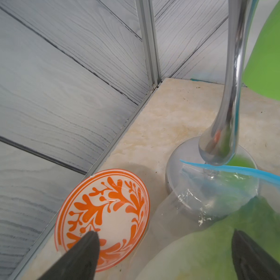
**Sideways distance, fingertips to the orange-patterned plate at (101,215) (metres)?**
Just about 0.084 metres left.

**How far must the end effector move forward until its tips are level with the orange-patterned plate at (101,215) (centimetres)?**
Something like 9.5 centimetres.

